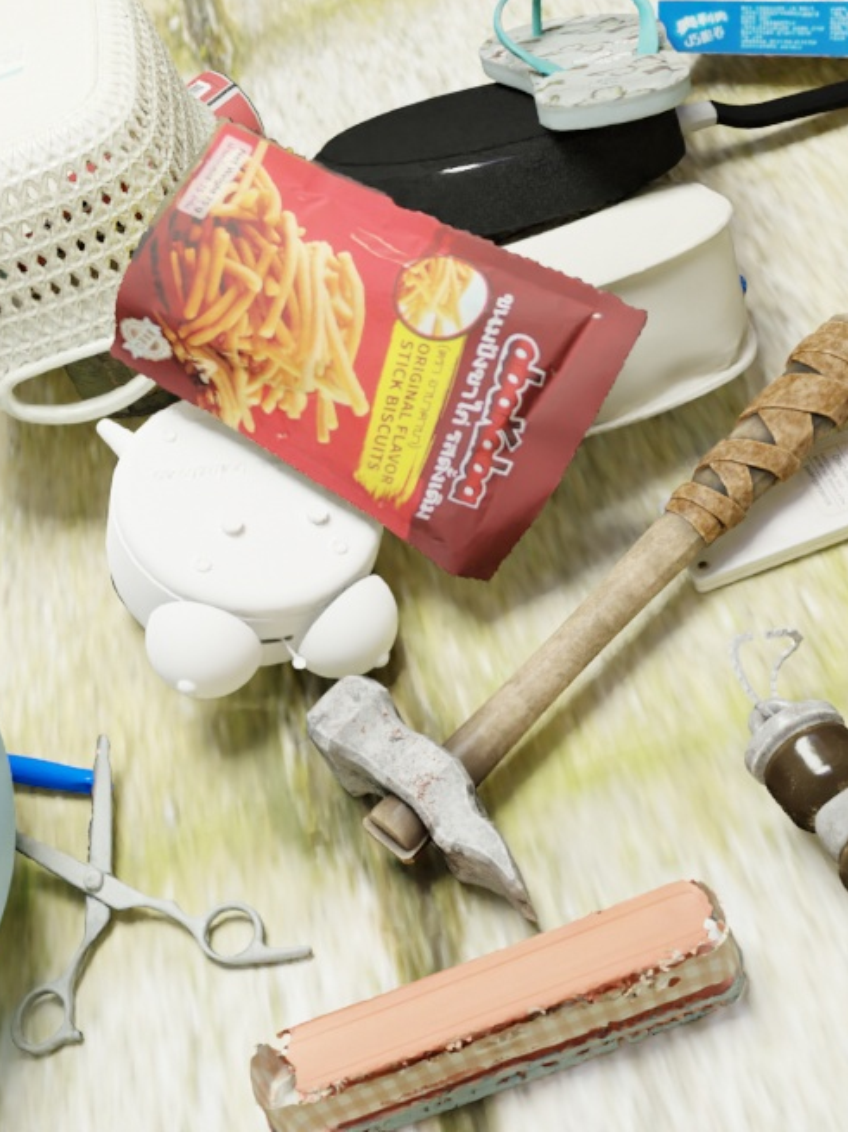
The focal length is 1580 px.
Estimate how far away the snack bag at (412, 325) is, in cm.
69.4
